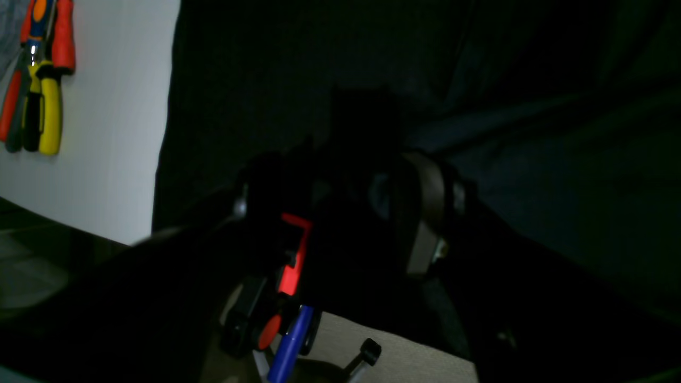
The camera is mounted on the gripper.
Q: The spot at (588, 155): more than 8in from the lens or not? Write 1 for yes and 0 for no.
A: 0
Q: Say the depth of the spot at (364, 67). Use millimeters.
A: 191mm
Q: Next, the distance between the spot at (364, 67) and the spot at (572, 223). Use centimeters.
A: 15cm
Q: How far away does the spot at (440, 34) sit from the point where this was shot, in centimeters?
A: 17cm
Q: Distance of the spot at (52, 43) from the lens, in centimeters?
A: 34cm
